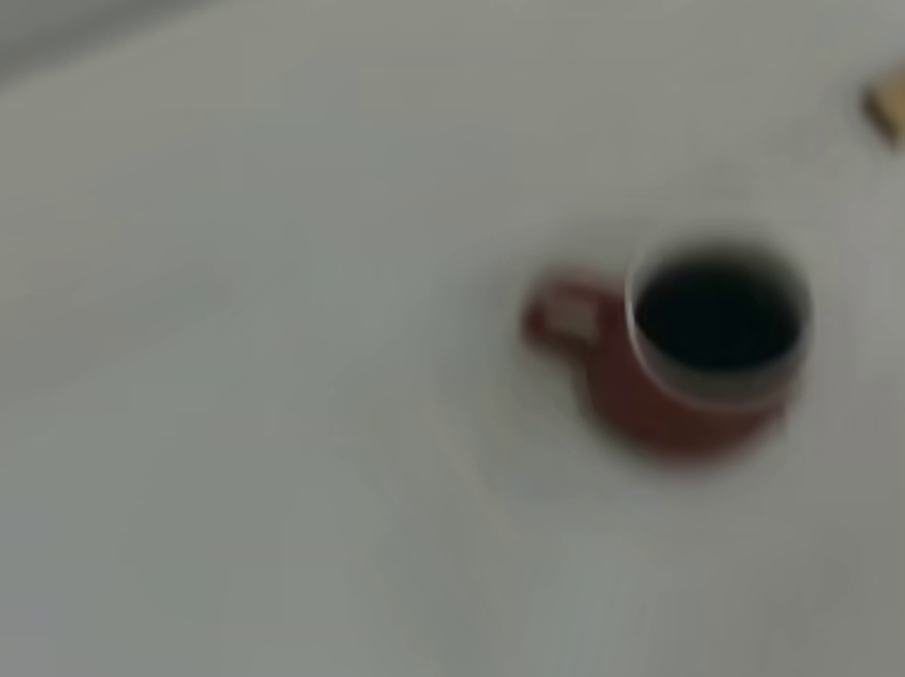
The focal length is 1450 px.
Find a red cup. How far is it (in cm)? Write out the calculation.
Pixel: (682, 407)
Edge pixels: (585, 379), (810, 320)
Apparent size = √((810 - 585)² + (379 - 320)²) = 233 px
Physical size ≈ 10.2 cm
Depth = focal length · physical size / apparent size = 1450 · 10.2 / 233 = 63.5 cm
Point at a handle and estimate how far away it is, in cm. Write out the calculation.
Pixel: (566, 314)
Edge pixels: (557, 354), (591, 278)
Apparent size = √((591 - 557)² + (354 - 278)²) = 83 px
Physical size ≈ 3.7 cm
Depth = focal length · physical size / apparent size = 1450 · 3.7 / 83 = 64.6 cm
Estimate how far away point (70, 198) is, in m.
0.709
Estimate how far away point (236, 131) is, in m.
0.718
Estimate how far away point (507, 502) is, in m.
0.663
